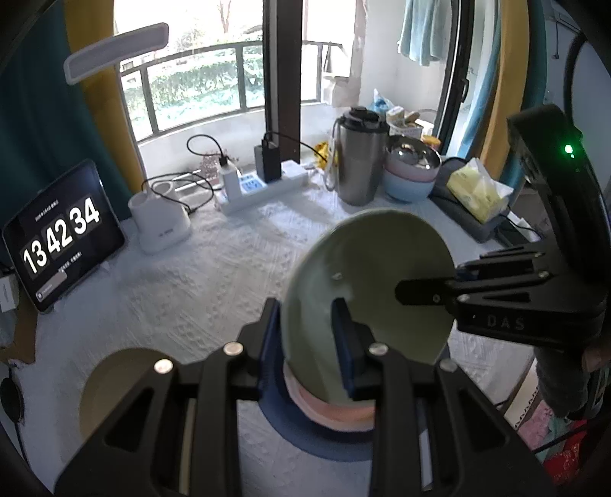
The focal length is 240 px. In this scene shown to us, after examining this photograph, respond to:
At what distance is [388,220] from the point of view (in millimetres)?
146

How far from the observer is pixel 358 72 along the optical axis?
172.6 centimetres

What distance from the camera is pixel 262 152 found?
379 millimetres

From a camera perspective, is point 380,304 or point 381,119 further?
point 381,119

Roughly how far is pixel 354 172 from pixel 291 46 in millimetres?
341

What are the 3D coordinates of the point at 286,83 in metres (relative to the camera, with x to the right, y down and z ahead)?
(-0.041, -0.377, 0.443)

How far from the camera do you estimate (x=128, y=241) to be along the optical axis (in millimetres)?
345

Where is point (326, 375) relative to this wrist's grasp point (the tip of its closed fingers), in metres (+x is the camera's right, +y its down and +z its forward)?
(0.013, 0.042, -0.007)

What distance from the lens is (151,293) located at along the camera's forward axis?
0.280 m

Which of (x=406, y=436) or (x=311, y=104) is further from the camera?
(x=311, y=104)

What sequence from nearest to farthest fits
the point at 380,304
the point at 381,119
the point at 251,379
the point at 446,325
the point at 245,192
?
the point at 251,379, the point at 446,325, the point at 380,304, the point at 381,119, the point at 245,192

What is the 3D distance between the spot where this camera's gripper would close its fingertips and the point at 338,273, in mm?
44

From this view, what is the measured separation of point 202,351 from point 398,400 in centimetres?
24.5

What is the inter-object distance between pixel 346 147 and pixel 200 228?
0.908 ft

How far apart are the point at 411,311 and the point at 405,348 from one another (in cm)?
2.7

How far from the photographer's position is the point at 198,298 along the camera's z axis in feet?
0.931

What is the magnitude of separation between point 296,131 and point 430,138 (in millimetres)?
372

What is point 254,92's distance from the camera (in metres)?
1.640

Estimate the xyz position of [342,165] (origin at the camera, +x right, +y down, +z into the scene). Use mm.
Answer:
(64, -137, 374)

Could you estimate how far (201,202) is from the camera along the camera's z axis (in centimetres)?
41.9

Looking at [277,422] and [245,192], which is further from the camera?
[245,192]

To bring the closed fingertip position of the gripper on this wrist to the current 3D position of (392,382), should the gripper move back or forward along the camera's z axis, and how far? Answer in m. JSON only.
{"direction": "back", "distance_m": 0.071}

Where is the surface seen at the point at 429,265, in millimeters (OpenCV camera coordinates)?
(88, 13, 148)

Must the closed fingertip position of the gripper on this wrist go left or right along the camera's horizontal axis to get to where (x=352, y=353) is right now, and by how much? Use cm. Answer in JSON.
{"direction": "right", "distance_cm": 1.7}

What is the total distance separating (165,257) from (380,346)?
0.354m

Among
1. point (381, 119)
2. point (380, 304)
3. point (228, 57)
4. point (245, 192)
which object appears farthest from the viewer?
point (228, 57)

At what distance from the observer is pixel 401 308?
6.11 inches
